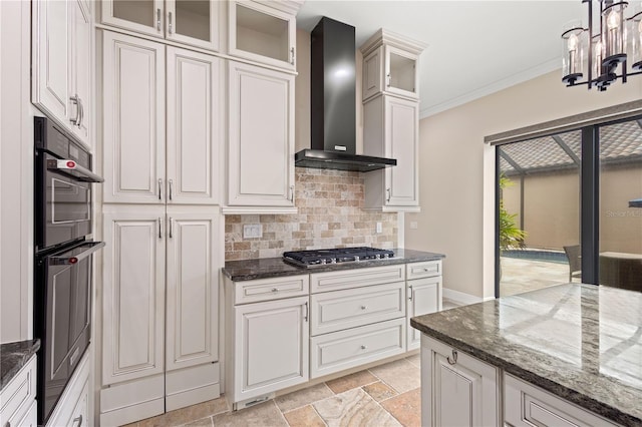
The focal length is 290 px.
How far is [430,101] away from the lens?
4.42m

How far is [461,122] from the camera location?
13.7 feet

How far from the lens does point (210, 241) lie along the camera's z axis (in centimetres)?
205

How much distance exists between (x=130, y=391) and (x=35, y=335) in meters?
1.15

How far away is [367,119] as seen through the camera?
2.95 meters

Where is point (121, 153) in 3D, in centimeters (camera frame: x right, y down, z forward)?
(-122, -37, 180)

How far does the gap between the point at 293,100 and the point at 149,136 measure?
41.9 inches

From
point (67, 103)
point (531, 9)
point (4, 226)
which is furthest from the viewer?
point (531, 9)

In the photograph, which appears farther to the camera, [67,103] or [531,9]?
[531,9]

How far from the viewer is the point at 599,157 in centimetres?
296

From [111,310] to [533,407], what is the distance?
2083 millimetres

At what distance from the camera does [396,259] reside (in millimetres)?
2490

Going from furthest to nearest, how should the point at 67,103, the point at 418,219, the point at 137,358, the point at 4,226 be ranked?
the point at 418,219 → the point at 137,358 → the point at 67,103 → the point at 4,226

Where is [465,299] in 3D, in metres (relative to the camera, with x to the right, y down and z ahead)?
(2.04, 1.21, 4.16)

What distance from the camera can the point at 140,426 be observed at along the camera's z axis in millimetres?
1812

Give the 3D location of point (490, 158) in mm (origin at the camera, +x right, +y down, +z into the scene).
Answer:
(2238, -724, 3904)

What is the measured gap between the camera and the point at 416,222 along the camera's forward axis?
499cm

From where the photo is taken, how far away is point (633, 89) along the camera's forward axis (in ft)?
8.46

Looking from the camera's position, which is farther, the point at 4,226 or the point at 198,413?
the point at 198,413

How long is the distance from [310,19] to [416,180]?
1.76 meters

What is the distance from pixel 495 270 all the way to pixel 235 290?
3563 mm

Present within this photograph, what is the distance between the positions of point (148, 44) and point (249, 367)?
85.2 inches

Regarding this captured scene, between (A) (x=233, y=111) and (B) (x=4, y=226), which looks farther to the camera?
(A) (x=233, y=111)
